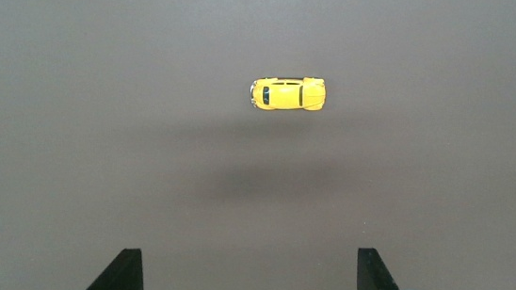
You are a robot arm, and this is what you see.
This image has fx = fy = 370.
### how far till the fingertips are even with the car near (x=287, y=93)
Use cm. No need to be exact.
The car near (x=287, y=93) is 36 centimeters ahead.

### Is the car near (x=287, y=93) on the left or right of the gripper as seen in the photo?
Hmm, right.

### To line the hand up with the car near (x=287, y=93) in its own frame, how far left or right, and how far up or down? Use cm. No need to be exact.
It's 3 centimeters to the right and 6 centimeters up in the gripper's frame.

